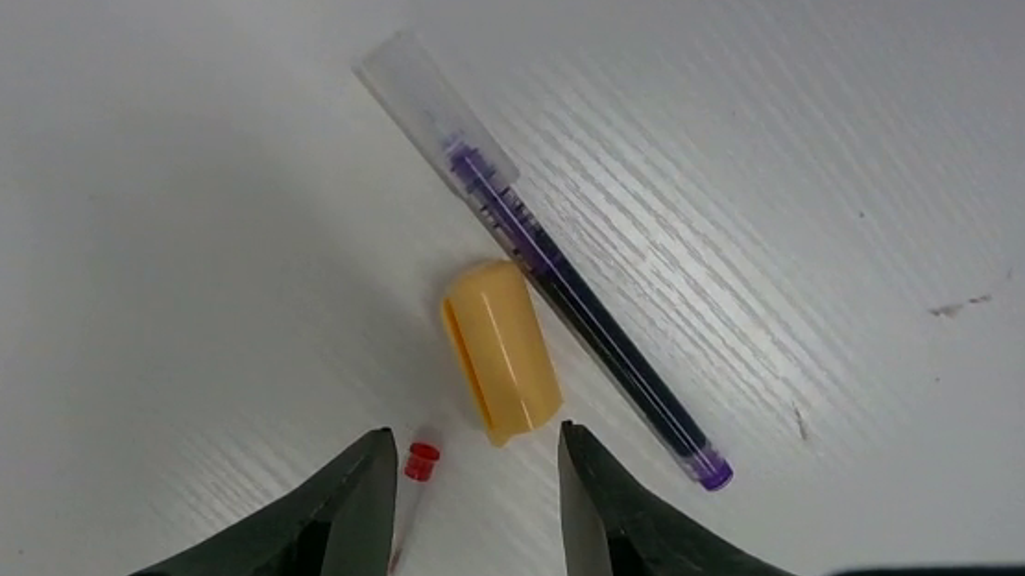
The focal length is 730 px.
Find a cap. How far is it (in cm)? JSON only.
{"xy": [495, 336], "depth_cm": 16.8}
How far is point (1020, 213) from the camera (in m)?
0.187
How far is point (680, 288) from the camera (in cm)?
18.5
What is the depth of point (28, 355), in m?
0.177
